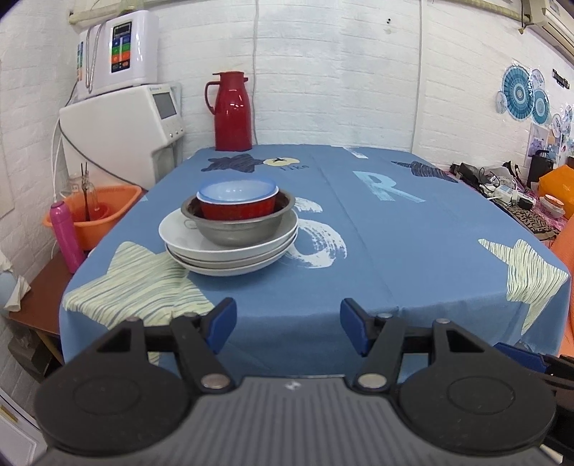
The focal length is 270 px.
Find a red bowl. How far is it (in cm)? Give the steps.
Location: (255, 209)
Edge pixels: (202, 211), (274, 205)
Size in the image = sqrt((274 - 202)^2 + (211 - 205)^2) = 72 px
Actual size: about 9.0 cm
Depth = focal length * actual size / size in the image = 270 * 9.0 / 72 = 33.8 cm
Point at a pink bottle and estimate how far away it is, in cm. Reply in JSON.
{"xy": [70, 254], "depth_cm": 51.9}
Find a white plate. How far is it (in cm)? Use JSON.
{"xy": [180, 233], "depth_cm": 32.7}
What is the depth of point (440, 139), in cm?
103.0
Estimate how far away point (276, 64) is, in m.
0.846
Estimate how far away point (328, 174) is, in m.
0.659
